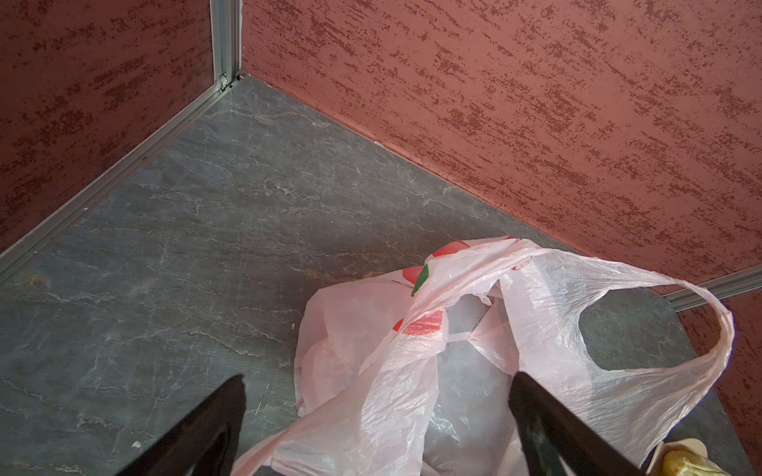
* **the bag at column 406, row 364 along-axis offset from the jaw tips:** 8.8 cm.
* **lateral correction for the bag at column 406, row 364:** Right.
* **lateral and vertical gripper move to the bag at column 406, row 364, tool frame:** 2.4 cm to the right, 9.5 cm down.
